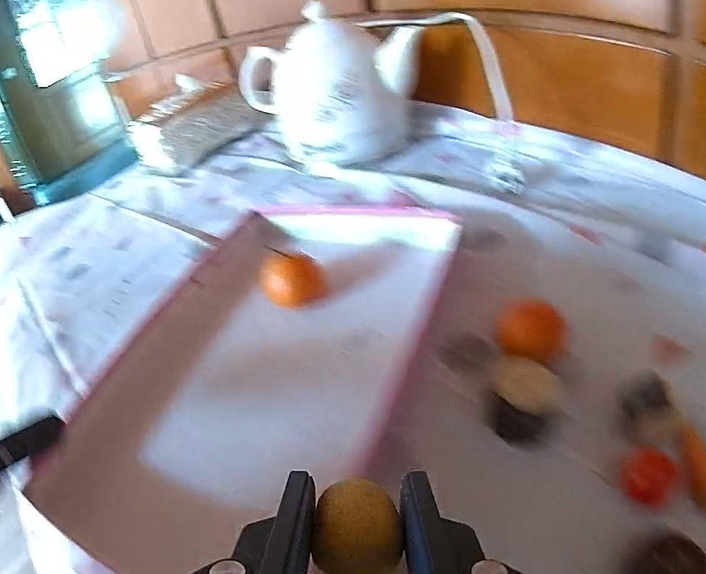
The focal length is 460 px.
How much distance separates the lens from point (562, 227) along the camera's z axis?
32.0cm

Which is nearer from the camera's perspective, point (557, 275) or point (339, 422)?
point (339, 422)

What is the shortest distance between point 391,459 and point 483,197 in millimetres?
237

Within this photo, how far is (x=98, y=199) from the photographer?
0.67 m

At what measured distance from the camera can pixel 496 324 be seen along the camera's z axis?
0.27 metres

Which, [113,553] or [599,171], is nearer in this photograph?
[113,553]

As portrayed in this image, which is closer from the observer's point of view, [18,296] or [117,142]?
[18,296]

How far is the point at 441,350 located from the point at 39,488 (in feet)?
0.85

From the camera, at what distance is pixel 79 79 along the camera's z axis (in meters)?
3.21

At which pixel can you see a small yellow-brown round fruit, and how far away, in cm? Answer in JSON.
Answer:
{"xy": [358, 531], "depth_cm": 9.4}

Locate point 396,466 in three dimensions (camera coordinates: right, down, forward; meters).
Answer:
(0.021, 0.086, 0.206)

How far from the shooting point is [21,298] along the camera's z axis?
0.46 meters

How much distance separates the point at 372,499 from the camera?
3.95 inches

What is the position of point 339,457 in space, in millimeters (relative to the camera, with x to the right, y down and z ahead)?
(-7, 83, 214)

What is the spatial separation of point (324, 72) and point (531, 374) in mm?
369

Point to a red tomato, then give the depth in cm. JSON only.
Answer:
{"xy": [649, 475], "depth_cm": 15.9}

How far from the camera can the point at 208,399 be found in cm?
26.0

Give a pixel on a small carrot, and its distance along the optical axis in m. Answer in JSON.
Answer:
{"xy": [705, 467], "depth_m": 0.159}

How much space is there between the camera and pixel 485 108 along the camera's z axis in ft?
1.62

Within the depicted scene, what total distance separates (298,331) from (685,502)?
0.816ft
